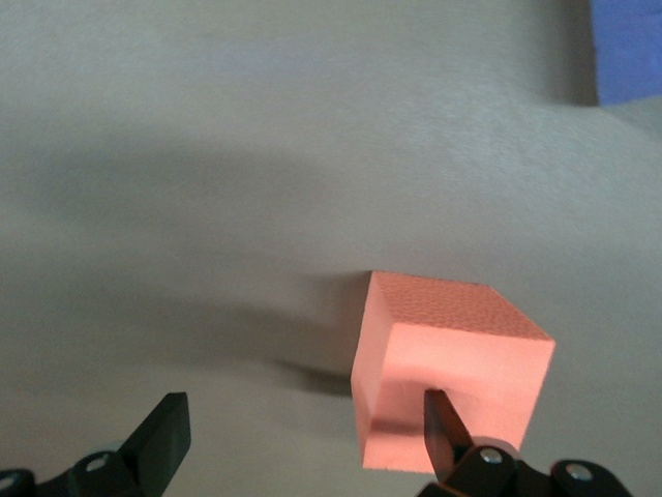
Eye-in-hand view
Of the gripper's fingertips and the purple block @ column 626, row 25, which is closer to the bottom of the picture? The gripper's fingertips.
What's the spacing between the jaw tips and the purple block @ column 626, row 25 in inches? 7.6in.
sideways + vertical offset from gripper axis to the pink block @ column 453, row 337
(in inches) Right by 2.1in; up by 1.3in.
